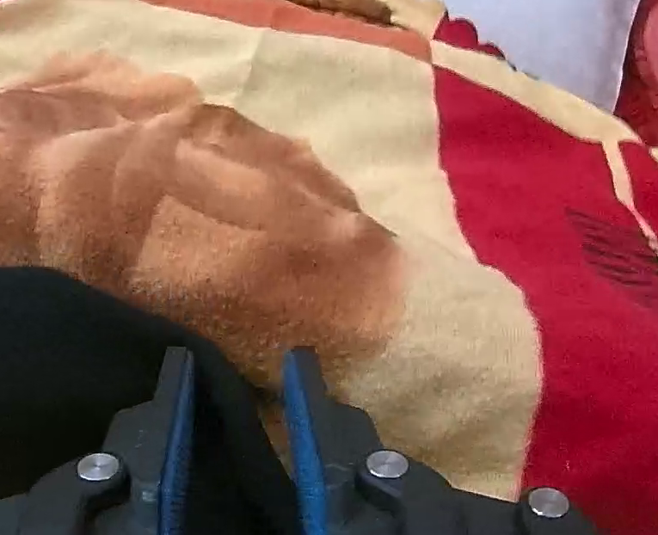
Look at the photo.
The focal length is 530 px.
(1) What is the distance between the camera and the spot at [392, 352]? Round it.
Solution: Approximately 5 in.
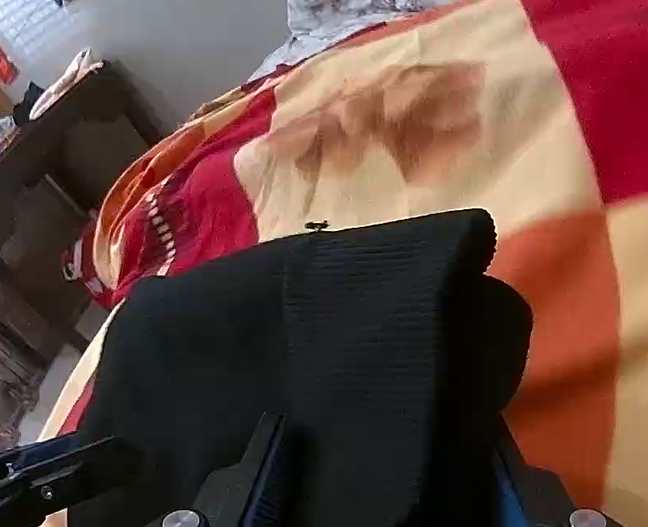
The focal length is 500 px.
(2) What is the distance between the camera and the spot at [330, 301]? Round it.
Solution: Approximately 5 in.
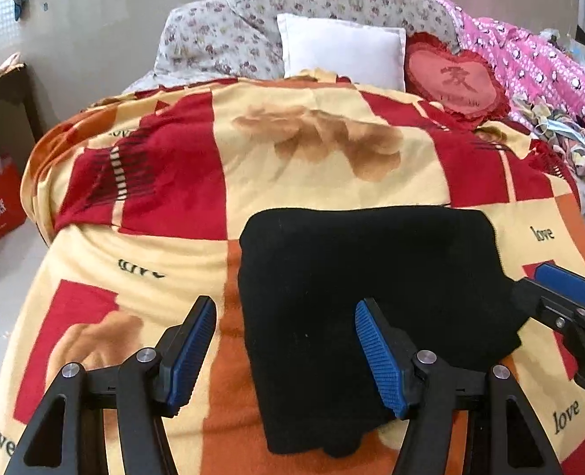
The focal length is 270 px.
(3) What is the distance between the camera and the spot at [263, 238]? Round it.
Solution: Approximately 7 in.
